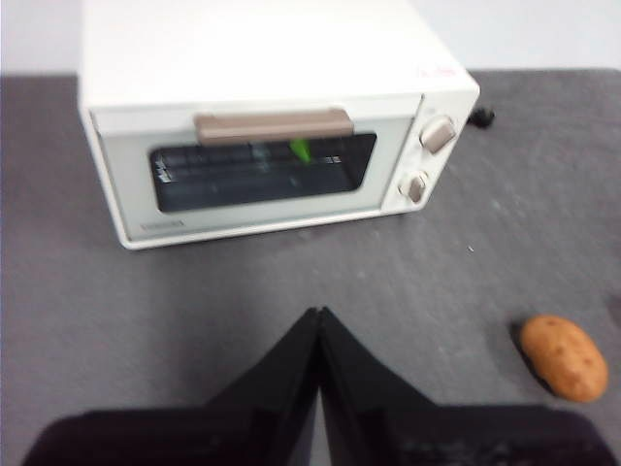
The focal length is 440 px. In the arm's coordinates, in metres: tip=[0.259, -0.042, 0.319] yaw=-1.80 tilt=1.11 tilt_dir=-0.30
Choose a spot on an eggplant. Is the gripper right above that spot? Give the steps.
Eggplant: pixel (302, 149)
Spot straight below the gripper: below the image
Offset right in the image ≈ 0.006 m
Offset up in the image ≈ 0.307 m
Image right, in the arm's axes = (cos(yaw), sin(yaw)) = (cos(-1.80), sin(-1.80)) = (-0.227, -0.974)
Image up, in the arm's axes = (-sin(yaw), cos(yaw)) = (0.974, -0.227)
Move = offset right × image right + offset up × image up = 0.006 × (-0.227, -0.974) + 0.307 × (0.974, -0.227) = (0.298, -0.076) m
Target = tip + move = (0.259, -0.042) + (0.298, -0.076) = (0.557, -0.118) m
Length of the move = √(0.298² + (-0.076)²) = 0.308 m
Lined up (within 0.02 m)? 0.308 ≥ 0.02, so no
